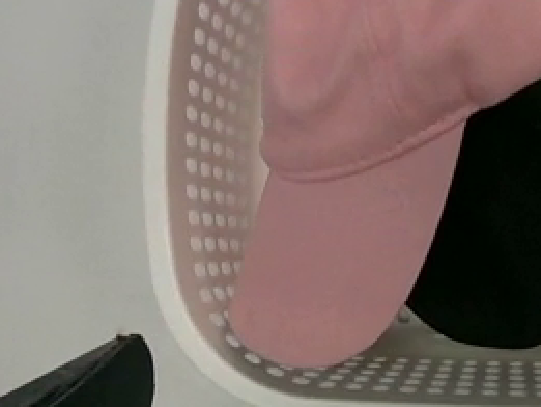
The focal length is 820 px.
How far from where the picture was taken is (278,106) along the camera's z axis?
0.294 metres

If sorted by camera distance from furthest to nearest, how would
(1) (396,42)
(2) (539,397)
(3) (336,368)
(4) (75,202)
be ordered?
(4) (75,202)
(3) (336,368)
(2) (539,397)
(1) (396,42)

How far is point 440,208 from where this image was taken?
0.271m

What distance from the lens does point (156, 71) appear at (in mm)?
362

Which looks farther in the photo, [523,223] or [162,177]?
[162,177]

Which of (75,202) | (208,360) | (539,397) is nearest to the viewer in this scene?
(539,397)

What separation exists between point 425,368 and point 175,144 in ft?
0.496

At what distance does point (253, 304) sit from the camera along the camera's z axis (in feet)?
1.090

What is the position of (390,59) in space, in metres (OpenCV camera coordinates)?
(0.038, -0.045, 0.258)

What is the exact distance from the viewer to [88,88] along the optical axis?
0.468m

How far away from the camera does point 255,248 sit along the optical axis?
1.100ft

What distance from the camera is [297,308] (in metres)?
0.315

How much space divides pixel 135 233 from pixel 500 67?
0.850 feet

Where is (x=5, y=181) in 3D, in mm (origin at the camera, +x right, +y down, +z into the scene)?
(-142, -11, 475)

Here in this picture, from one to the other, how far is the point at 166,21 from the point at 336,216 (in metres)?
0.125

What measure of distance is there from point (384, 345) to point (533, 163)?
0.170 meters

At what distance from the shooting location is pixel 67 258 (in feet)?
1.509

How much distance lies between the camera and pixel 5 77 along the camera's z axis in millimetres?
481

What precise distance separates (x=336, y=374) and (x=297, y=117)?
0.425 ft

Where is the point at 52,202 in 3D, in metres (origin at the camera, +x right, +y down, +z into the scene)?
(-0.116, 0.000, 0.466)

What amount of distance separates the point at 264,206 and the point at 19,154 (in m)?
0.197

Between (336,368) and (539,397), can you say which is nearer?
(539,397)

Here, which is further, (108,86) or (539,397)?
(108,86)
